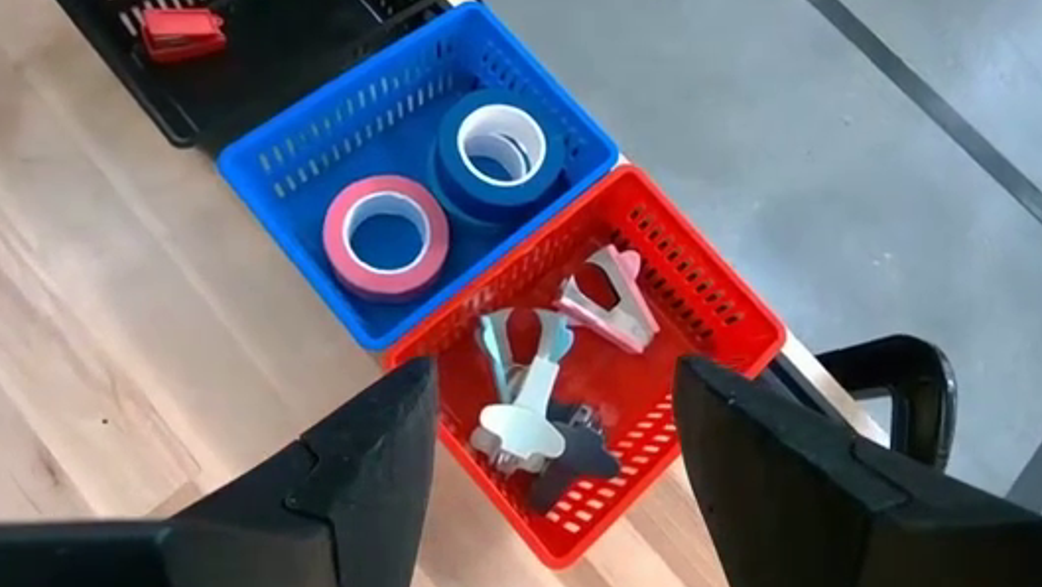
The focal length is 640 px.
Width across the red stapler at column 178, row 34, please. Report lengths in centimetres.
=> 2.6 cm.
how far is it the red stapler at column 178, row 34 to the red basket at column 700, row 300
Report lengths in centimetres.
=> 29.9 cm.
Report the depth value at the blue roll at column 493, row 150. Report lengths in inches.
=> 13.0 in.
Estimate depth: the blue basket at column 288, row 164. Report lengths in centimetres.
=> 31.0 cm.
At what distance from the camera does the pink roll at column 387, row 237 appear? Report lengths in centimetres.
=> 33.0 cm.
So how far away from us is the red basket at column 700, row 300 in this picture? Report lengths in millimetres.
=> 318 mm.
